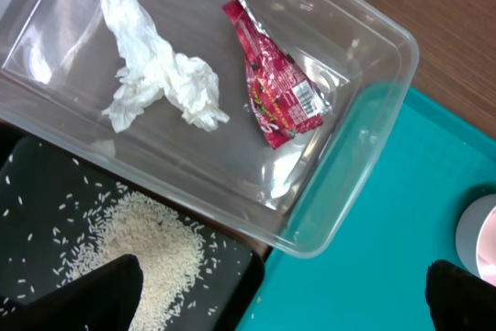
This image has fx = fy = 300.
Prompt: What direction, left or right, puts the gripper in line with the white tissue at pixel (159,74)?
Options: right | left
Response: left

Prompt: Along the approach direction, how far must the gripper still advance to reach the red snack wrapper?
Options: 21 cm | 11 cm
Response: 21 cm

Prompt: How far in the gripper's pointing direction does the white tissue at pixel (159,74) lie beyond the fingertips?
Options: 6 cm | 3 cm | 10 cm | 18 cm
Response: 18 cm

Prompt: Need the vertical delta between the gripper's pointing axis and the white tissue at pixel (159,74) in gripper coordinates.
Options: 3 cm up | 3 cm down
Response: 3 cm up

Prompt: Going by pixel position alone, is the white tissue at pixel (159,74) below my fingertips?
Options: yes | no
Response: no

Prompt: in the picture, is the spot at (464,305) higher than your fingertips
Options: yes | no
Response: no

